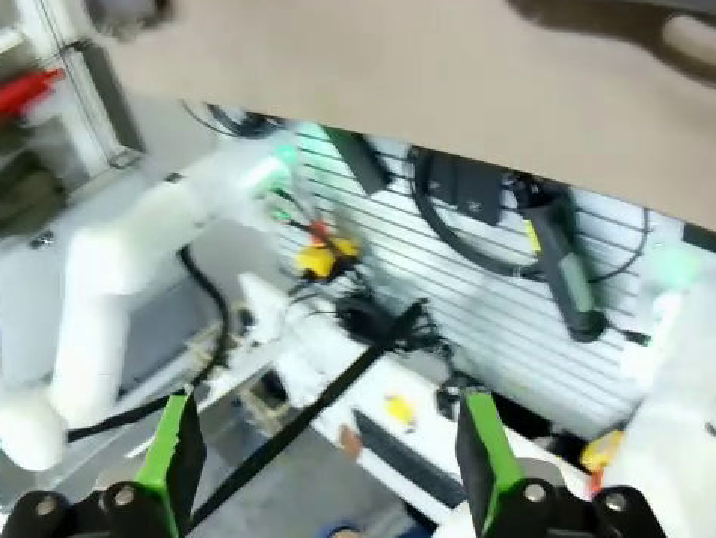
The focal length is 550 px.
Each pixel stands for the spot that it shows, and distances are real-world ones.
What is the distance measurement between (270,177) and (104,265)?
12.47 inches

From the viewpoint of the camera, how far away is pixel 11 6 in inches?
109.36

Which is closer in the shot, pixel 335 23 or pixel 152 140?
pixel 335 23

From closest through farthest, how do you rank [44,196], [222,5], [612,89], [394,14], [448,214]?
[612,89]
[394,14]
[222,5]
[448,214]
[44,196]

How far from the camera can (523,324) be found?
2.511ft

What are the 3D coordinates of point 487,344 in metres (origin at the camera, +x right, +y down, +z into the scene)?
(0.209, 0.121, 0.859)

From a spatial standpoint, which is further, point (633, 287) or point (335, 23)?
point (633, 287)

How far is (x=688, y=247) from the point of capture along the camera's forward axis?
0.478 m

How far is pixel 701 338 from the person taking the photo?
0.469 m

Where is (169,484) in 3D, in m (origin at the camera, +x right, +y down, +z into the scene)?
(-0.039, 0.045, 0.103)

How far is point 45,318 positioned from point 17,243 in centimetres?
70.2

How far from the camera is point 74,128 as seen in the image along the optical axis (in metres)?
3.495

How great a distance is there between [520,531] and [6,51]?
12.915 feet

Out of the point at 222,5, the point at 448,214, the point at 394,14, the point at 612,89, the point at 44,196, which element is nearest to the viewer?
the point at 612,89

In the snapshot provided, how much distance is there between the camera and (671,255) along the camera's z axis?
500mm

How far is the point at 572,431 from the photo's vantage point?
2.681 ft

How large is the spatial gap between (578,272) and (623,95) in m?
0.307

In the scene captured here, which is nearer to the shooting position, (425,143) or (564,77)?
(564,77)

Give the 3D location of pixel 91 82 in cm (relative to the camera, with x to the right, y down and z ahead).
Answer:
(-187.1, -132.6, 338.8)

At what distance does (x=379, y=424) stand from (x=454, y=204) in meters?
0.670

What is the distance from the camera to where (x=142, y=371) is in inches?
181.28

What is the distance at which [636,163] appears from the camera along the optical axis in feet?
1.083

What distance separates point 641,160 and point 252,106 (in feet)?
1.540
